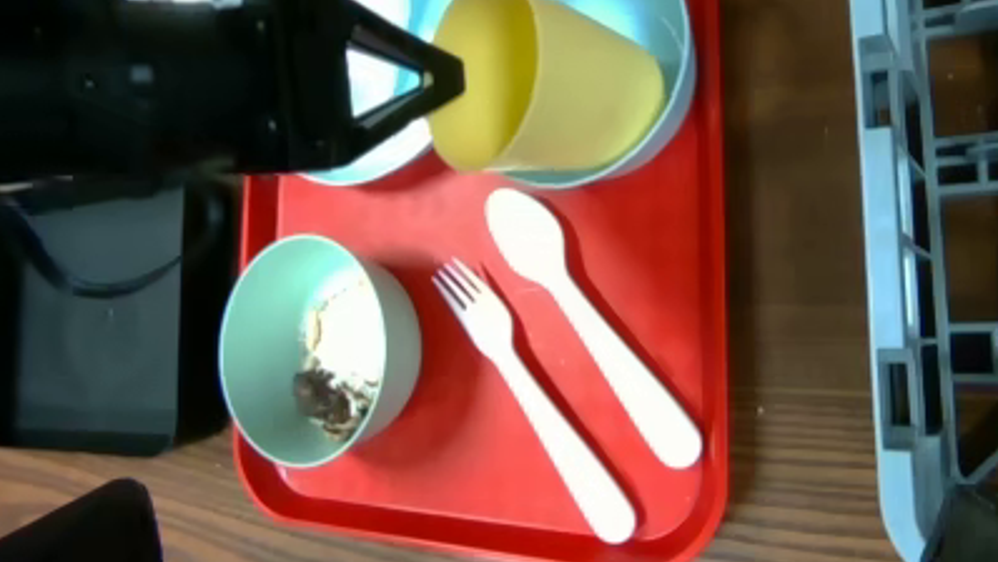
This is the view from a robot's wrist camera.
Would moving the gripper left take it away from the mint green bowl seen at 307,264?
Nope.

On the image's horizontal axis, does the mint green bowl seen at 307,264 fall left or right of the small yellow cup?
left

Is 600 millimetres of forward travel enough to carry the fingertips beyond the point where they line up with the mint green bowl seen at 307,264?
Yep.

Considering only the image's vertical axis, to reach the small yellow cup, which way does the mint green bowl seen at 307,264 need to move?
up

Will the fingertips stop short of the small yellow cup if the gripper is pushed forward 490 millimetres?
Nope.

